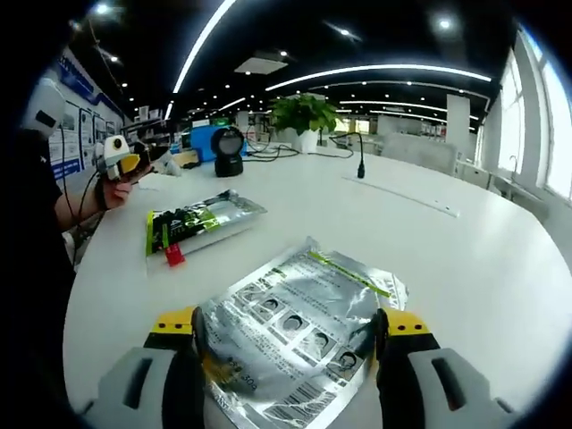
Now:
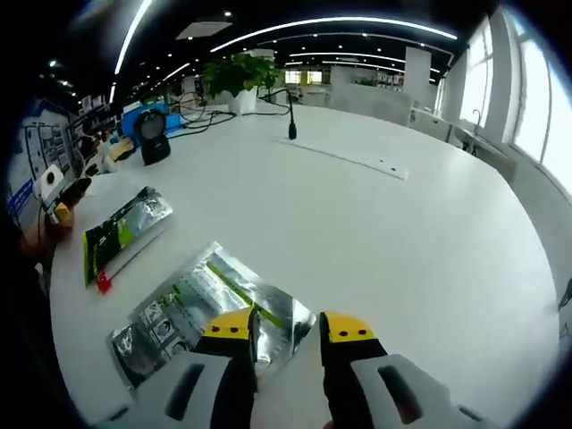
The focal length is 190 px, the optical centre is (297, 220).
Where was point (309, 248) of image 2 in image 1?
[395, 254]
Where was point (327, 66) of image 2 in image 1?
[374, 116]
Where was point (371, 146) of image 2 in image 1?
[426, 189]
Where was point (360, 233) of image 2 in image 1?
[431, 248]
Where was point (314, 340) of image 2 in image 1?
hidden
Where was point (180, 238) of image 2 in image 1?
[274, 235]
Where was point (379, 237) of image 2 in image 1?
[445, 252]
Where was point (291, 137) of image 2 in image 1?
[360, 176]
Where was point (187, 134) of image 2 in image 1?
[256, 160]
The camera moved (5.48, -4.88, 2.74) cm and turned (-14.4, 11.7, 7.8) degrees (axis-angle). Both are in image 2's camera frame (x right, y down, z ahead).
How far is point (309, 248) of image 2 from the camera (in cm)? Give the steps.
In image 1: (395, 254)
Lens distortion: too large to triangulate
Depth ~ 17.1 cm
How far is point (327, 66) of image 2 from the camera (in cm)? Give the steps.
In image 1: (374, 116)
Lens distortion: too large to triangulate
Depth ~ 401.9 cm
